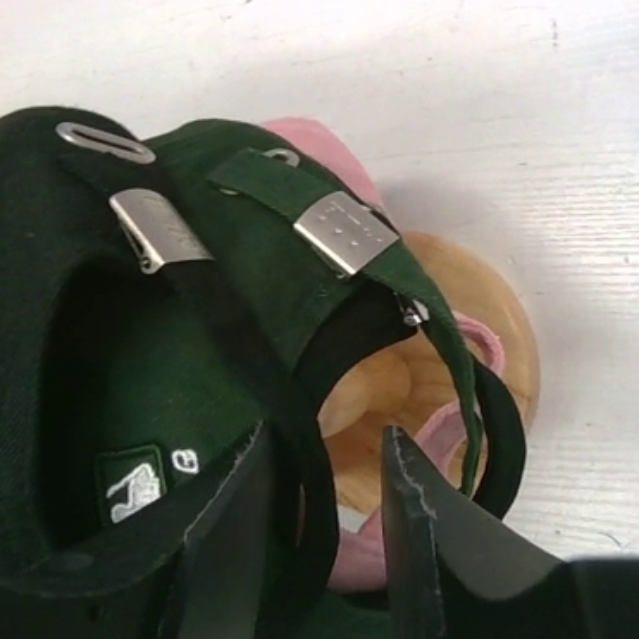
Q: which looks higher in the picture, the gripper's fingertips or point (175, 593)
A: the gripper's fingertips
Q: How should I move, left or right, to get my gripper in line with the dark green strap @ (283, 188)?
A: left
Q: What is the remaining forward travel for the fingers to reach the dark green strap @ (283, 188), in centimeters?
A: 6.0
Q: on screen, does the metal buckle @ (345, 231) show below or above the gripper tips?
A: above
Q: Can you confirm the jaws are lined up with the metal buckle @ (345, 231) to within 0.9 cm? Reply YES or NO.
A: NO
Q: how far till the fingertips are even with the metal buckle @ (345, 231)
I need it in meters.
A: 0.049
